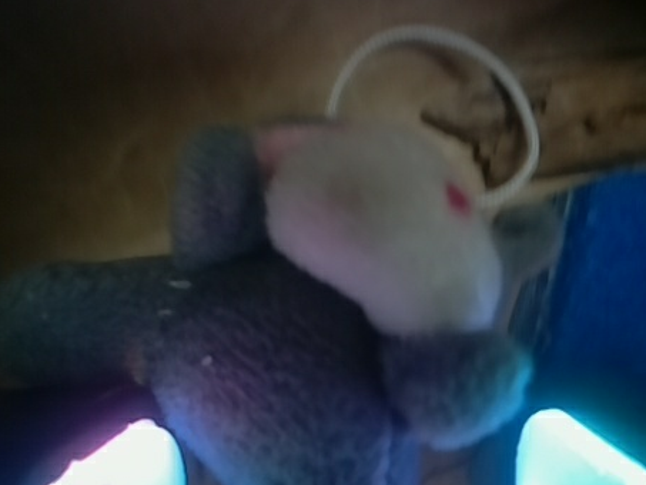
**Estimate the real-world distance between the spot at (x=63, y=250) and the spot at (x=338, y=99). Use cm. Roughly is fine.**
5 centimetres

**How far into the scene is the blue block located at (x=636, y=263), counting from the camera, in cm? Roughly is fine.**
8 centimetres

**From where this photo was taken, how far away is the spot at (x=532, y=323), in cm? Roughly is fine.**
8 centimetres

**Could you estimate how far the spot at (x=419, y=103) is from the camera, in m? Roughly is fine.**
0.09 metres

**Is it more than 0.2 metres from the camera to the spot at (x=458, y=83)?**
No

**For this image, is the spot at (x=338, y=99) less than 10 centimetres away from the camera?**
Yes

